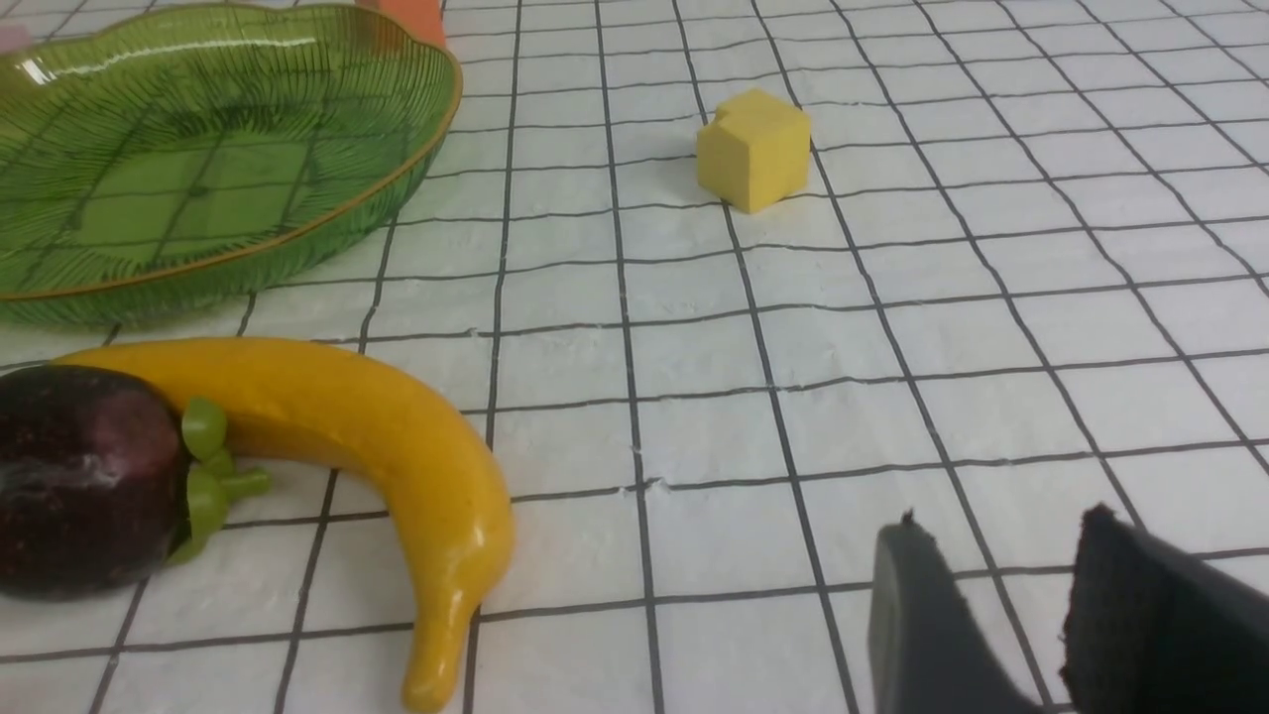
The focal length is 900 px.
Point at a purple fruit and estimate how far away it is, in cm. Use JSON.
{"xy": [94, 457], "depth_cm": 23.0}
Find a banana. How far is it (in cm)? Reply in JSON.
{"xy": [323, 408], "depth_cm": 26.3}
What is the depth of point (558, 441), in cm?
29.5
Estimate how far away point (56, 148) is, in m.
0.438
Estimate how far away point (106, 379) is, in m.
0.247
